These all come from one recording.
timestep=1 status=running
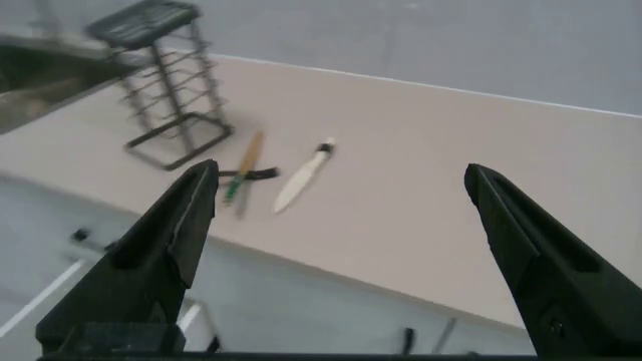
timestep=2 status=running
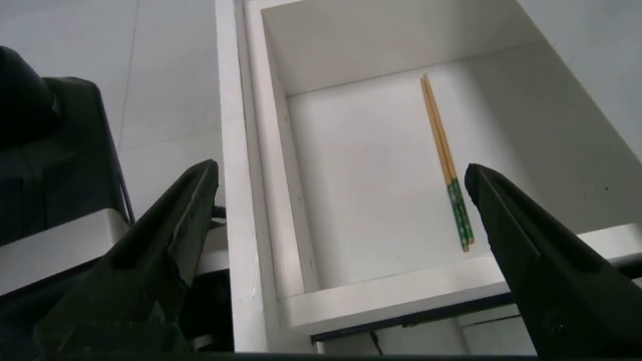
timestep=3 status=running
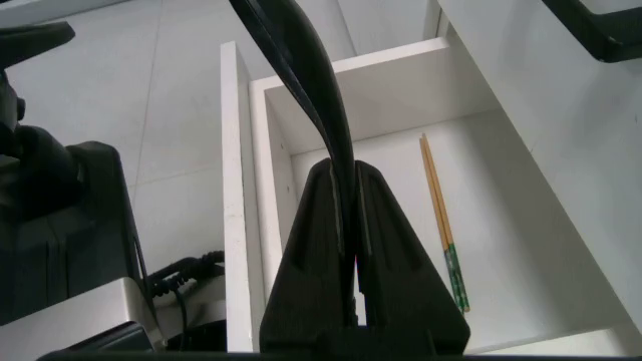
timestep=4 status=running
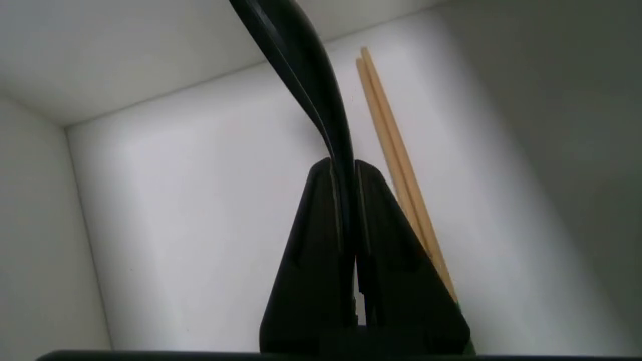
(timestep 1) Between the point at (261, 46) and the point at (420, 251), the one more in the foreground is the point at (420, 251).
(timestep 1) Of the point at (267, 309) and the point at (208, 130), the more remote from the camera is the point at (208, 130).
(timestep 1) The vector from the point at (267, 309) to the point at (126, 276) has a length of 0.495m.
